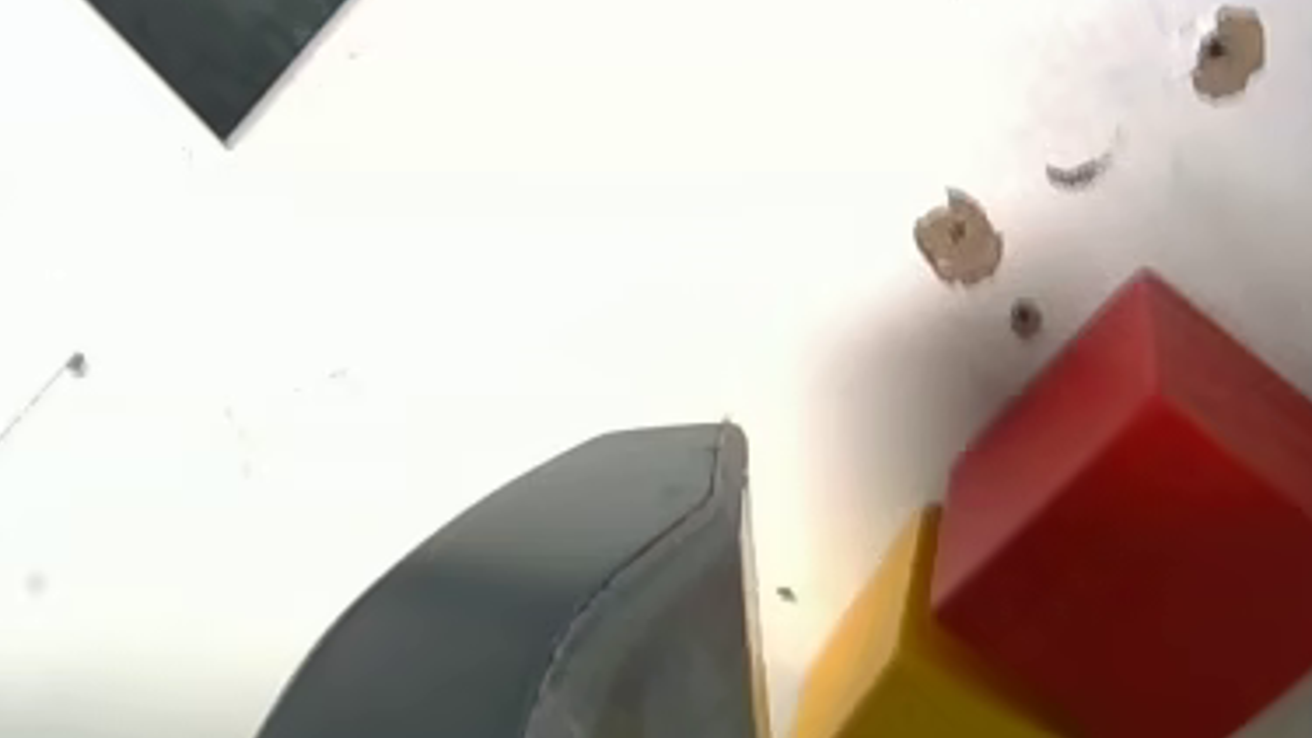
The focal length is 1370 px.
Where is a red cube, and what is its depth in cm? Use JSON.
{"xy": [1166, 543], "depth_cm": 15.7}
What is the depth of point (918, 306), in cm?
19.1
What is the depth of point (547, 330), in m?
0.21
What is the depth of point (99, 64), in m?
0.20
